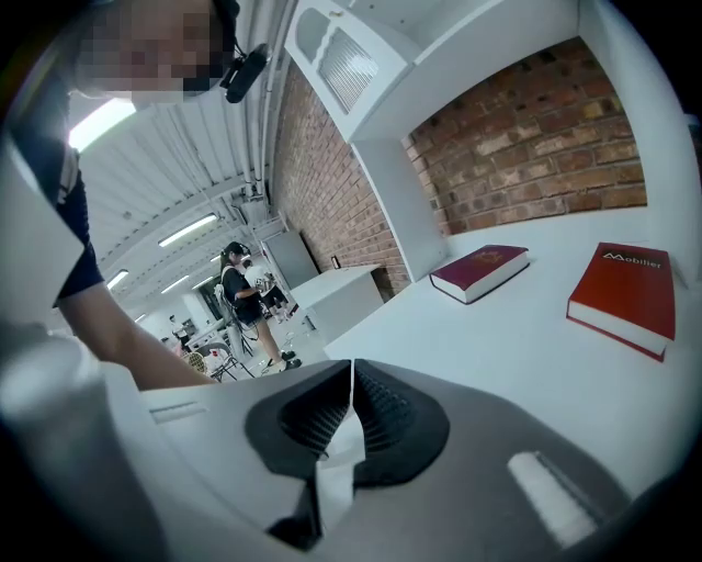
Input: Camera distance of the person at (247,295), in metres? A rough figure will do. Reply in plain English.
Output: The camera is separated from the person at (247,295) by 1.34 m.
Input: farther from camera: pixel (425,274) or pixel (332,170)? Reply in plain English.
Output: Depth comparison of pixel (425,274) and pixel (332,170): the farther is pixel (332,170).
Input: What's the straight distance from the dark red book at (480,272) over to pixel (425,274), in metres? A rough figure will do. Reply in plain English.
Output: The dark red book at (480,272) and pixel (425,274) sit about 0.24 m from each other.
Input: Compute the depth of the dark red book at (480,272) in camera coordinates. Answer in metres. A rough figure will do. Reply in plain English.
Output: In this image, the depth of the dark red book at (480,272) is roughly 0.31 m.
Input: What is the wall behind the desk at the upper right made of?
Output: It is made of reddish-brown bricks.
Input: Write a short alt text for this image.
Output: A fisheye view from a gripper over a white desk with books, with people in a large room behind.
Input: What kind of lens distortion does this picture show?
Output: Strong fisheye distortion with dark corners
